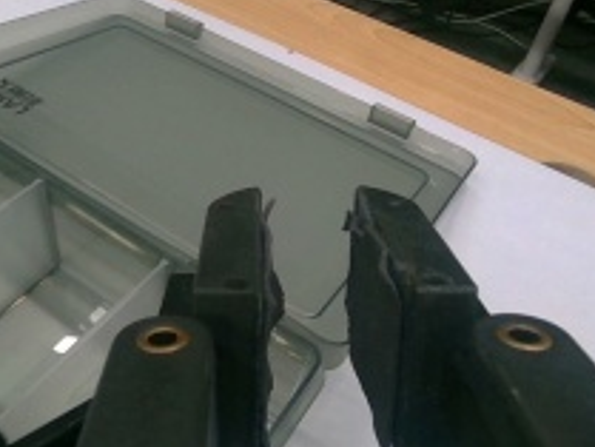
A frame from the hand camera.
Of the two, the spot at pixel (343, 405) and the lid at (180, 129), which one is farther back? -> lid at (180, 129)
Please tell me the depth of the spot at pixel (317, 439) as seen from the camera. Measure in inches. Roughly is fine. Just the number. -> 7
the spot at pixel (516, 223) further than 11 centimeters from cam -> Yes
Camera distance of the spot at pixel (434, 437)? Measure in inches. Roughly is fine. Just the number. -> 3
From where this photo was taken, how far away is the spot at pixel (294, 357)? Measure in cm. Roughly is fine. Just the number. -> 15
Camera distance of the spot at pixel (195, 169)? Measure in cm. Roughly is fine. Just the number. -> 24
